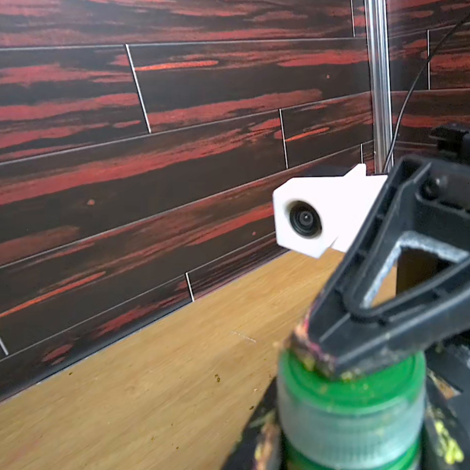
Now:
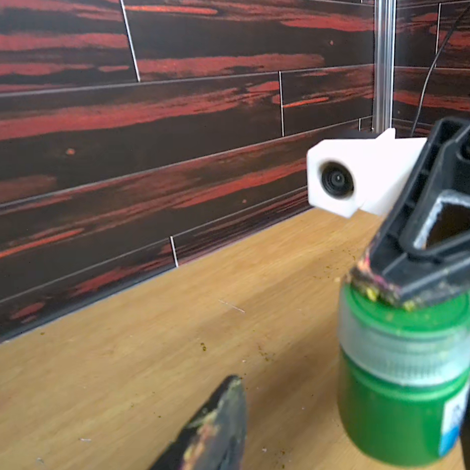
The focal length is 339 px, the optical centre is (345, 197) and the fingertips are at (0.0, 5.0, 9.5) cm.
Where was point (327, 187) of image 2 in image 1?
[296, 226]
